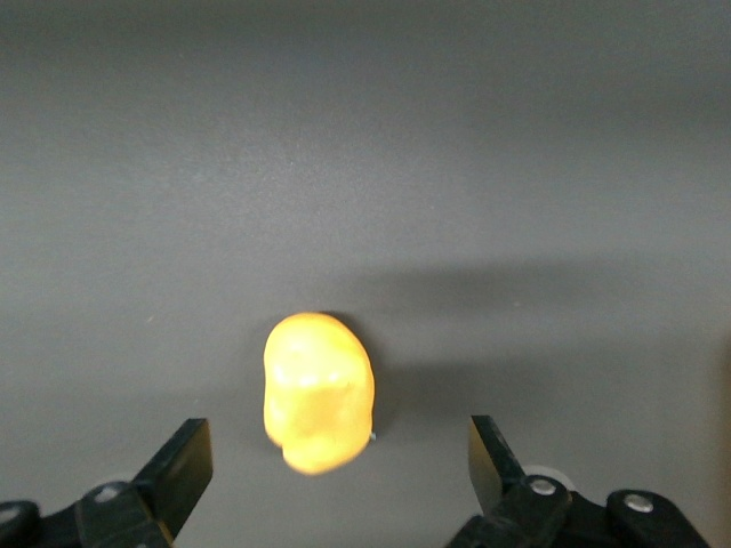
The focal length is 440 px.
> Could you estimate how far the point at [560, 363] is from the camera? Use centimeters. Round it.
Approximately 29 centimeters
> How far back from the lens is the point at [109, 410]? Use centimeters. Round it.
Approximately 30 centimeters
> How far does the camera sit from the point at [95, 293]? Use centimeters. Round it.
Approximately 29 centimeters
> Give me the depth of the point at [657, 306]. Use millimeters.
Approximately 285 millimeters
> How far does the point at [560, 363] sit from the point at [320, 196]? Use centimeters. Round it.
Approximately 19 centimeters
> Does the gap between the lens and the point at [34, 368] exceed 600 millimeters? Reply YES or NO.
NO
